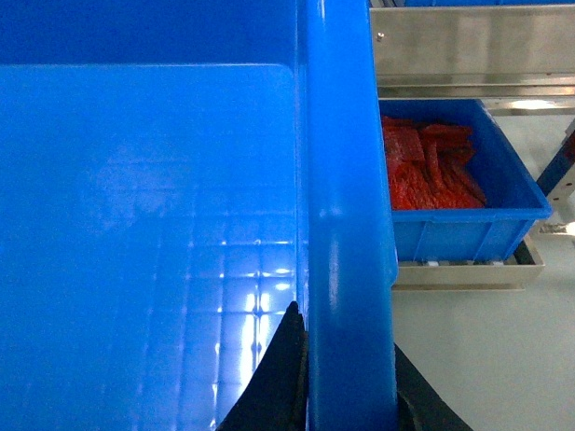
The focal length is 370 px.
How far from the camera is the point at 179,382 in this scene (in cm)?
21.2

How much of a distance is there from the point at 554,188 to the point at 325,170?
99.8cm

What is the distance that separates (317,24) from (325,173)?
0.043 metres

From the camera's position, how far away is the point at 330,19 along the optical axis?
9.7 cm

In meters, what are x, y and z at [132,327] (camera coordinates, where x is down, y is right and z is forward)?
(0.068, -0.094, 0.226)

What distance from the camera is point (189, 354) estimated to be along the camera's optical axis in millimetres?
218

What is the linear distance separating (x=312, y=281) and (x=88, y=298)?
208mm

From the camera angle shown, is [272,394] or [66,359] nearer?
[272,394]

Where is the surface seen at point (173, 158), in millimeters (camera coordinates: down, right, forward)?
(-41, -80, 268)

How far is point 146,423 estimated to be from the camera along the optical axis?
20.2 cm

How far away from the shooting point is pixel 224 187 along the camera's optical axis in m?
0.259

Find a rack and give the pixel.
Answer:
[463, 271]

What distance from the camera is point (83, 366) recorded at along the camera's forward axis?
0.218 meters

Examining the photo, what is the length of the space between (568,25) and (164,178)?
460 mm

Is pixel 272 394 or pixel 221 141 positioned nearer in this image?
pixel 272 394

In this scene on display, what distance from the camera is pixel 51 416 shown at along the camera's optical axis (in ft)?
0.679

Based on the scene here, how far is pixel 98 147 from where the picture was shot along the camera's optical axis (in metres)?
0.272

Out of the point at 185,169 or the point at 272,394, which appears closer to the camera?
the point at 272,394
